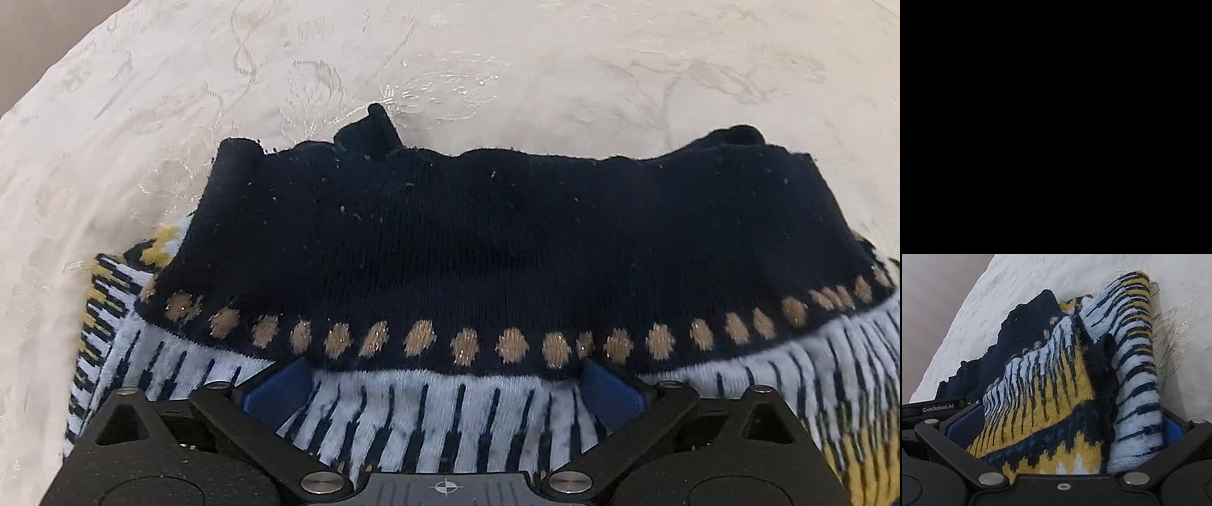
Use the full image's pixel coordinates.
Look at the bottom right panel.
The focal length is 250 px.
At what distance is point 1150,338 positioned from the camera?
12.8 cm

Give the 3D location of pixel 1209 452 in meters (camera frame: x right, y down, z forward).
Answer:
(0.057, 0.029, 0.077)

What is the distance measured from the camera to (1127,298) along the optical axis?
0.485 ft

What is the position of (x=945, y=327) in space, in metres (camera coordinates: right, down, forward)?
(-0.676, -0.299, 1.343)

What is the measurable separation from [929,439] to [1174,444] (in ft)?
0.278

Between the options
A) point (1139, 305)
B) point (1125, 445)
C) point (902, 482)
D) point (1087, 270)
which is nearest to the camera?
point (902, 482)

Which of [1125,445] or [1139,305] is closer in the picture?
[1125,445]

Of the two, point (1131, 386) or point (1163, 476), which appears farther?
point (1131, 386)

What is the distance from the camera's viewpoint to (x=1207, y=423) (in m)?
0.086

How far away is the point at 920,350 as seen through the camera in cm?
129.3

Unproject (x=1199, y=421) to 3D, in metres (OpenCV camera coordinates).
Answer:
(0.059, 0.019, 0.090)

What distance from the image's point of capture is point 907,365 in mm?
1268

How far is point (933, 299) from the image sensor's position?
4.190 feet

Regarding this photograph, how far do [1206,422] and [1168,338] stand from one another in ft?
0.213

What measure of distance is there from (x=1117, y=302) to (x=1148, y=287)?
26mm

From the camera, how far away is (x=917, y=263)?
1183 millimetres

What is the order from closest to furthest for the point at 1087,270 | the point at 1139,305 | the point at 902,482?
the point at 902,482 → the point at 1139,305 → the point at 1087,270

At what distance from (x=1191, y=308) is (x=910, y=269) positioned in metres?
1.541

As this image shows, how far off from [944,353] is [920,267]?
914 mm

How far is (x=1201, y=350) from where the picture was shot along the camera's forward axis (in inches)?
4.47

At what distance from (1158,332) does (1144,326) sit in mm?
18

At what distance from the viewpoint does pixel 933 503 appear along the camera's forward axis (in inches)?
1.89

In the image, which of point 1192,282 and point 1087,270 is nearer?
point 1192,282
